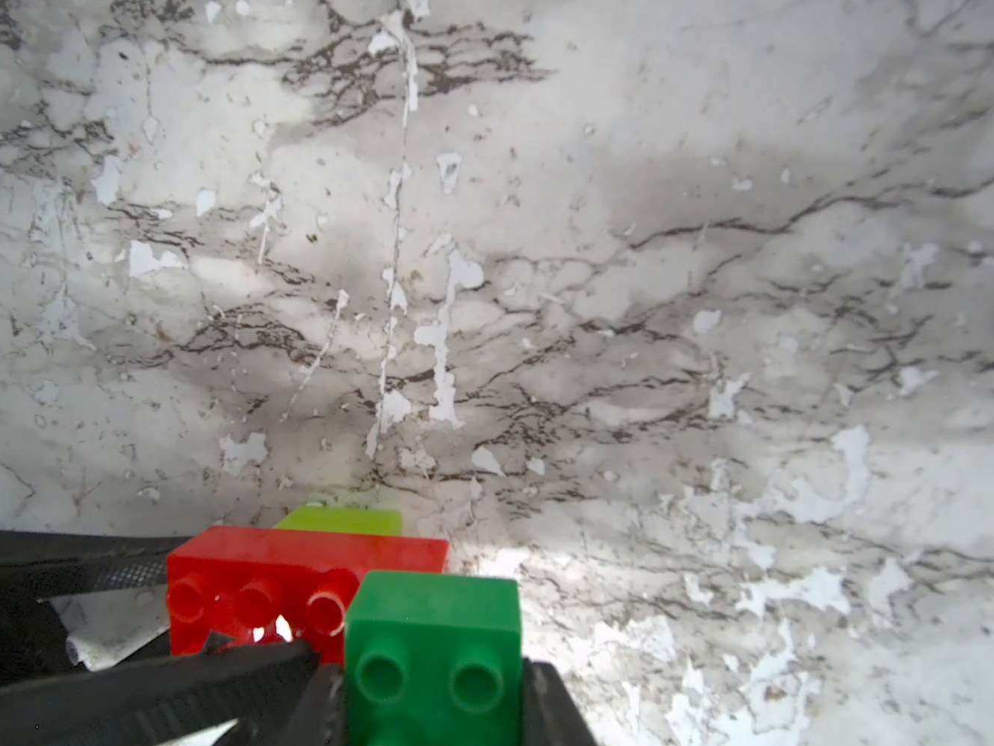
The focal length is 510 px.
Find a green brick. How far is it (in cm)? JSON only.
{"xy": [431, 640], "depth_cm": 8.5}
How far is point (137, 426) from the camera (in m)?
0.155
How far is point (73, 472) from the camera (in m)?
0.160
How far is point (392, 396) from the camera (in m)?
0.142
